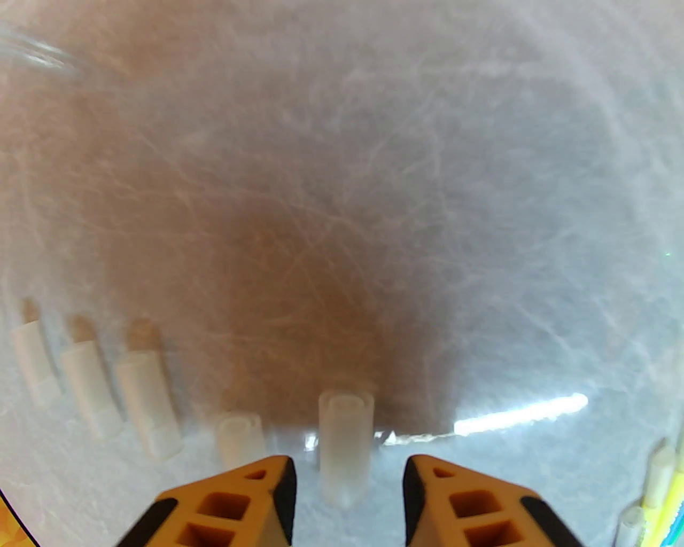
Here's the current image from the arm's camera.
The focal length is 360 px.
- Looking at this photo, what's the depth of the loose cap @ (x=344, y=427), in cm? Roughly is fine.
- About 10 cm
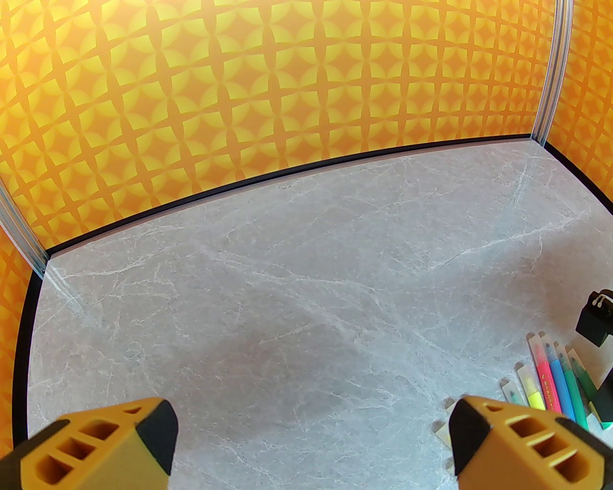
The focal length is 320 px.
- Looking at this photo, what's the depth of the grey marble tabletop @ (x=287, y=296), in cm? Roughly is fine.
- About 37 cm
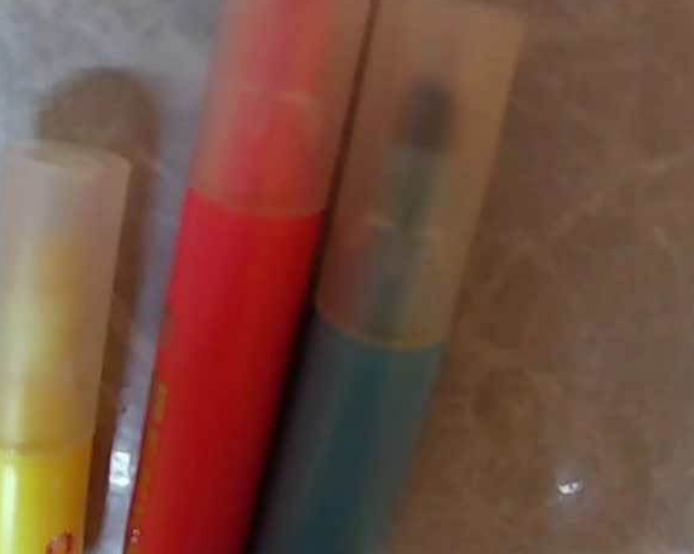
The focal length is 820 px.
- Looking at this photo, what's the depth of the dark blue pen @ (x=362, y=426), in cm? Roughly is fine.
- About 9 cm
